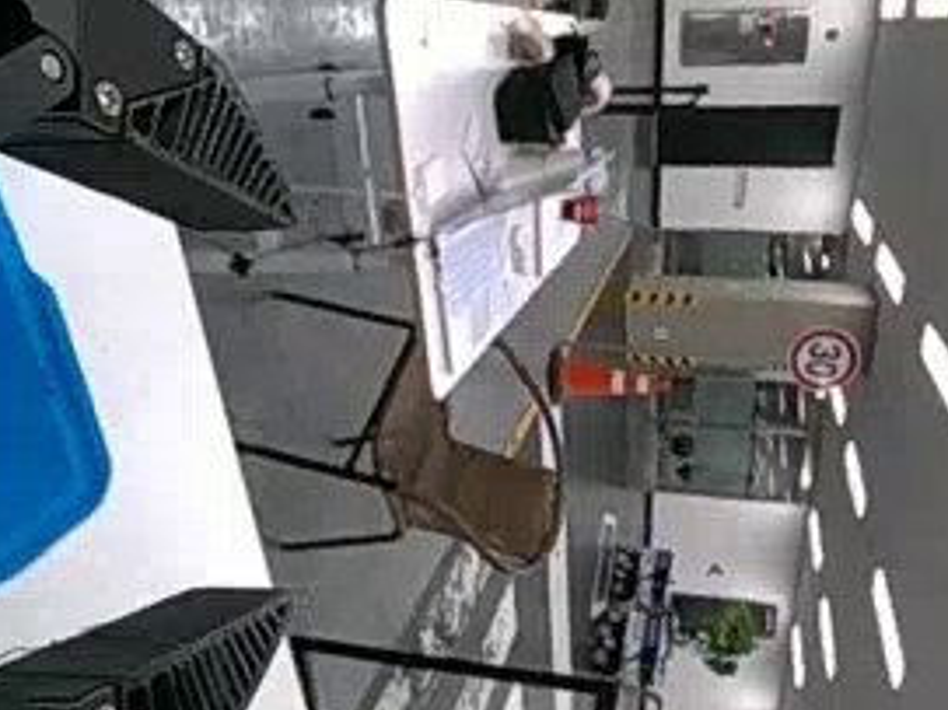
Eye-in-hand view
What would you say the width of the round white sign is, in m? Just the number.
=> 0.44
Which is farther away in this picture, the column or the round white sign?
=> column
